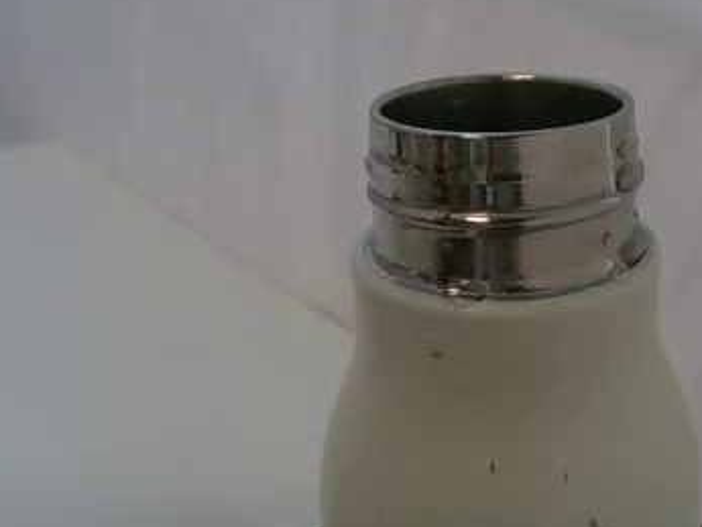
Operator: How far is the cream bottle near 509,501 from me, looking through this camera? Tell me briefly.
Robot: Depth: 11.6 centimeters.
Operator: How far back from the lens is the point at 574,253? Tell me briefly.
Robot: Maybe 11.1 centimeters.
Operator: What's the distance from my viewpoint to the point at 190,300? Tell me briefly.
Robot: 59.8 centimeters or so.
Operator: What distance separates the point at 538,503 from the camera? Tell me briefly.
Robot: Maybe 11.6 centimeters.
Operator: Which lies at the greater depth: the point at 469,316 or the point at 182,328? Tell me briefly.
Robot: Farther: the point at 182,328
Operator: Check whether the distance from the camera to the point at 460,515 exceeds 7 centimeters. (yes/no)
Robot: yes
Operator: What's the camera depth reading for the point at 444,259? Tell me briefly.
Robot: That's 11.4 centimeters.
